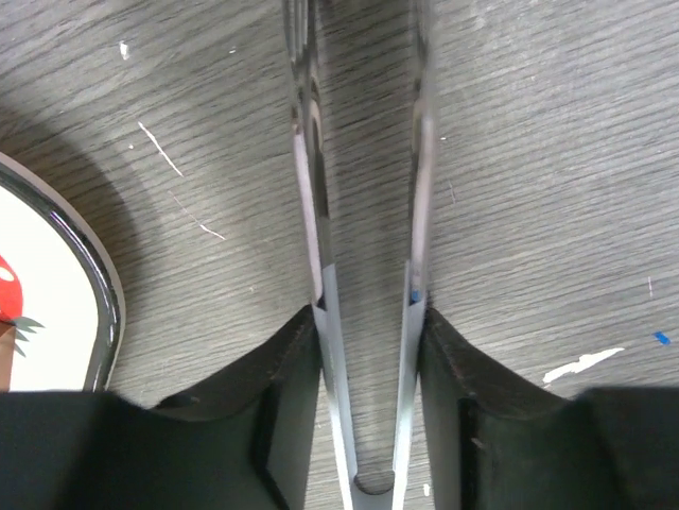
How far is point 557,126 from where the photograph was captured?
114 mm

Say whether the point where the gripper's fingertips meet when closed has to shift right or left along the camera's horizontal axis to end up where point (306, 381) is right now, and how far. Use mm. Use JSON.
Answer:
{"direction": "left", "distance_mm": 18}

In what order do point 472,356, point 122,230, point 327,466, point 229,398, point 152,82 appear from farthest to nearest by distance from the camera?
point 327,466 → point 122,230 → point 152,82 → point 472,356 → point 229,398

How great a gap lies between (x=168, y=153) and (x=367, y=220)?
57 mm

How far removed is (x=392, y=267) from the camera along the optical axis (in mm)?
140

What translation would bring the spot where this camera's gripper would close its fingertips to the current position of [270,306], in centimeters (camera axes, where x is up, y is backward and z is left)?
(0.3, -0.3, 3.2)

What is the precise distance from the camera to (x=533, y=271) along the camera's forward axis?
0.14m

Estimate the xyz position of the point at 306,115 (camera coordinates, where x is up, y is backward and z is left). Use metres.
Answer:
(0.036, -0.119, 0.008)

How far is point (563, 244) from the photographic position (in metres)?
0.13

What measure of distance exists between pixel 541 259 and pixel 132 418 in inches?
4.80

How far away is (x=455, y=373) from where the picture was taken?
0.09 meters

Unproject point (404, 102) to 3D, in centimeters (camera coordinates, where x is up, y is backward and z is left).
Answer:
(3.8, -11.5, -1.7)

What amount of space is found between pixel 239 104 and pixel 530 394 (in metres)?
0.10

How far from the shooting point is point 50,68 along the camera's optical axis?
0.12 meters

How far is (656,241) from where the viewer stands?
0.13 m

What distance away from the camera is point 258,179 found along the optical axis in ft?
0.43

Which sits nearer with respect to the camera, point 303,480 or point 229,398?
point 229,398

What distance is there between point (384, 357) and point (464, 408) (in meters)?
0.09

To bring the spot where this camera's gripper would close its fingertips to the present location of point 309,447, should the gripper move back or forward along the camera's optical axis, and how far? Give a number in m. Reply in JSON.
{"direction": "back", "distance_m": 0.025}

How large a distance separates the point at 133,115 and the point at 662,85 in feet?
0.44

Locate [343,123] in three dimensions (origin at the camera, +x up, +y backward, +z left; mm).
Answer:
(34, -119, -1)

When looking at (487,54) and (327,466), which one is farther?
(327,466)

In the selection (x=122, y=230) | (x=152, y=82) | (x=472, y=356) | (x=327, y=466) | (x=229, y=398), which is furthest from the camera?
(x=327, y=466)

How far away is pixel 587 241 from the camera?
0.13 metres

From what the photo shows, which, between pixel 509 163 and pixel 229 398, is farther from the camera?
pixel 509 163

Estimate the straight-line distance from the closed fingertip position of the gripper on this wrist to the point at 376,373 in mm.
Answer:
27

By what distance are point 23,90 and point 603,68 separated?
0.14 meters
